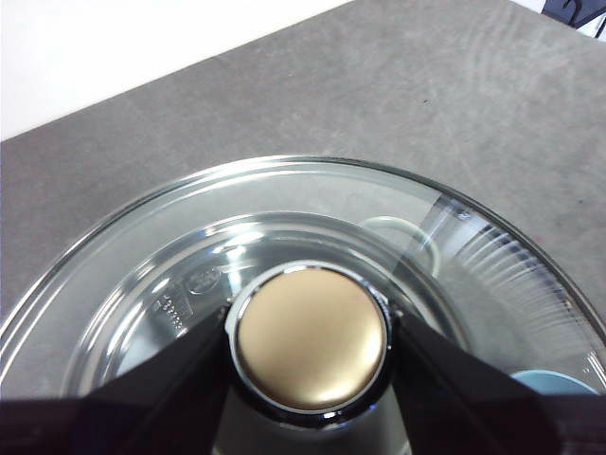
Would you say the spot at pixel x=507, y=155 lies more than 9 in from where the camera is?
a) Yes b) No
a
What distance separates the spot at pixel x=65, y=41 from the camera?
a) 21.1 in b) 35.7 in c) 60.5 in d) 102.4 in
a
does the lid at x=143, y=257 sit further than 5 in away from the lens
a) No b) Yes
b
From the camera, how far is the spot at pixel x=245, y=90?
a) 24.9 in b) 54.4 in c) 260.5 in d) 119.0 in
a
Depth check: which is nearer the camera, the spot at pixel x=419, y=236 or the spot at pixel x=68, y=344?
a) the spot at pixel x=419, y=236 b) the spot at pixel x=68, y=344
b
